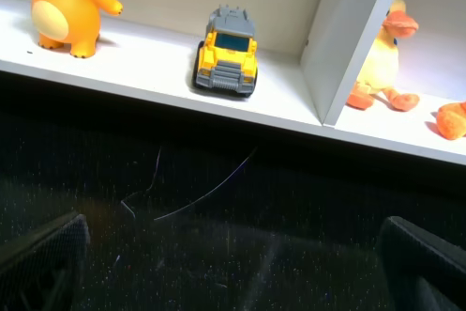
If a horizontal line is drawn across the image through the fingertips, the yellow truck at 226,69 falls above it.
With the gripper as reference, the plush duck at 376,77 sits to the right.
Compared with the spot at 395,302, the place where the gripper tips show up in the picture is higher.
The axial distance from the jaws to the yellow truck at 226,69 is 21.7 centimetres.
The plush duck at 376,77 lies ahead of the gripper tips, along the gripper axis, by 29.1 centimetres.
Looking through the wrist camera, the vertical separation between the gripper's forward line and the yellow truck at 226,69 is 0.7 centimetres up.
